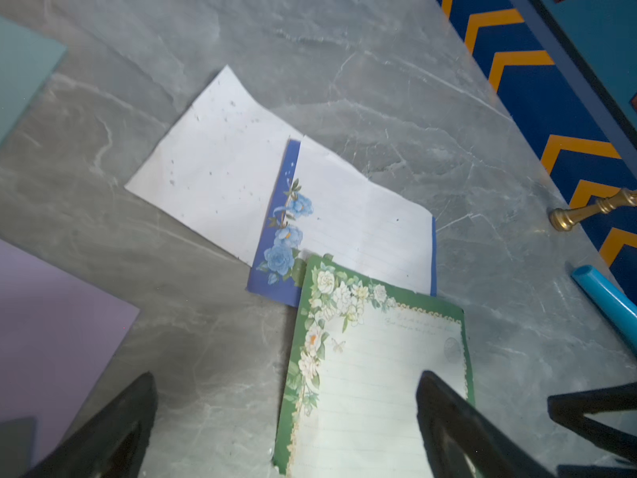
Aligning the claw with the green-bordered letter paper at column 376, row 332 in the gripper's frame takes 67 mm right and 69 mm down.
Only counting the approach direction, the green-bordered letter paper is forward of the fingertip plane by 90 mm.
